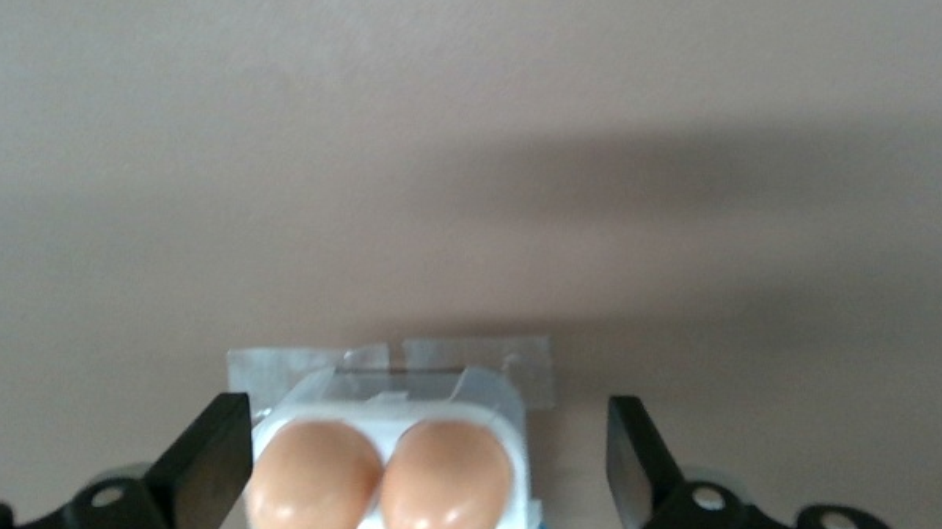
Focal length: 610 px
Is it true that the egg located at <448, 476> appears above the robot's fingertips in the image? No.
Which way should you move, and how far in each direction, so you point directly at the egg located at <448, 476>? It needs 0.1 in to the right and 1.3 in down.
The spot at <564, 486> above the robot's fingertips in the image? No.
